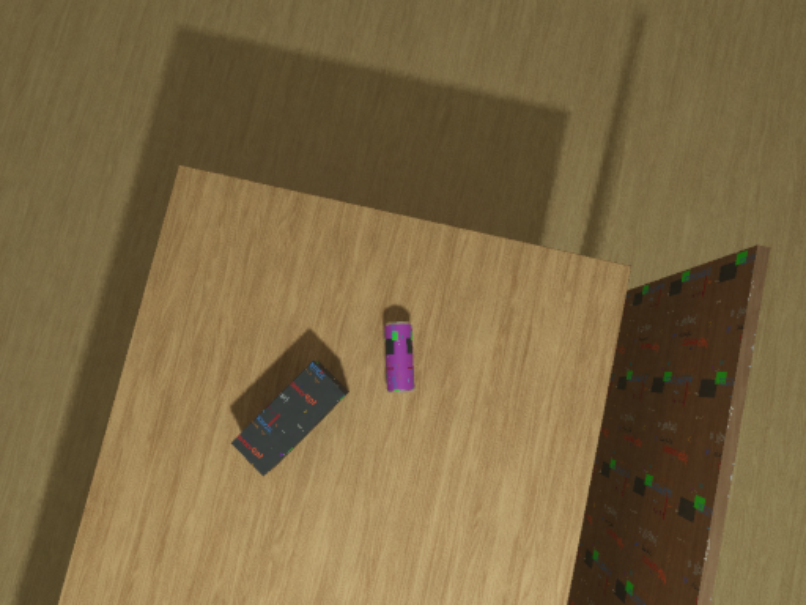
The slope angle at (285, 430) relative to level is 0°.
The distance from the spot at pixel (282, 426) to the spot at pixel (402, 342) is 0.266 metres.
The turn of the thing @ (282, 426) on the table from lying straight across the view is 45°.
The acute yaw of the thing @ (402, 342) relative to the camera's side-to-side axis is 88°.
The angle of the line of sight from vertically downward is 6°.
